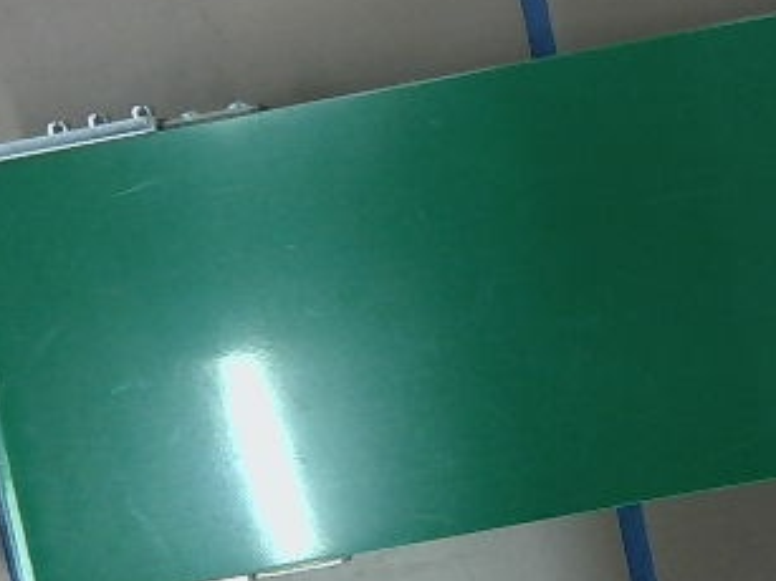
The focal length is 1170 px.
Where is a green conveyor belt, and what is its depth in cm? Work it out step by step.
Pixel: (678, 281)
Endpoints: (603, 49), (681, 491)
Apparent span = √((681 - 603)² + (491 - 49)²) = 449 px
Real span ≈ 14.8 cm
Distance = focal length × real span / apparent span = 1170 × 14.8 / 449 = 38.6 cm
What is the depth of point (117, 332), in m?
0.388
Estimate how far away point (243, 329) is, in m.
0.388
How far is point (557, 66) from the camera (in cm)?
37.9
